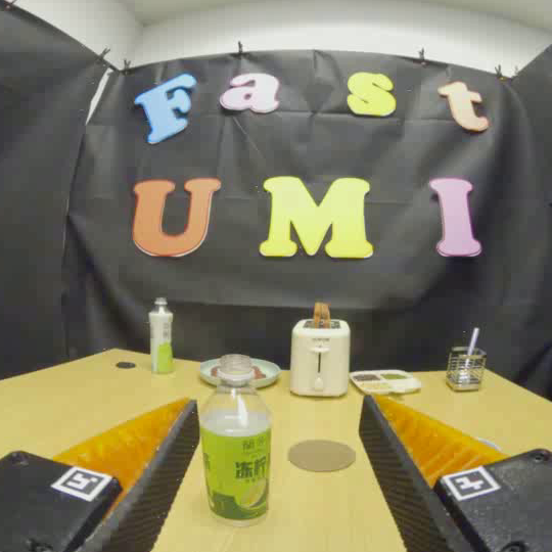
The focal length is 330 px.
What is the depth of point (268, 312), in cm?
93.4
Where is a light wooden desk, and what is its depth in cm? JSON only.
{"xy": [21, 413], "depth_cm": 36.7}
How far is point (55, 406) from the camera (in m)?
0.438
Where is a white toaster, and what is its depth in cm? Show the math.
Pixel: (320, 359)
Edges: (291, 357), (349, 357)
Apparent size = 349 - 291 = 58 px
Physical size ~ 11.6 cm
Depth = focal length * physical size / apparent size = 330 * 11.6 / 58 = 66.0 cm
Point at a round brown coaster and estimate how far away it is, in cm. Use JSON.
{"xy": [321, 455], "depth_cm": 38.3}
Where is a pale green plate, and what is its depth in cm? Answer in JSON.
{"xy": [269, 375], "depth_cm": 76.4}
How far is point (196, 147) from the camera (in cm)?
102.8
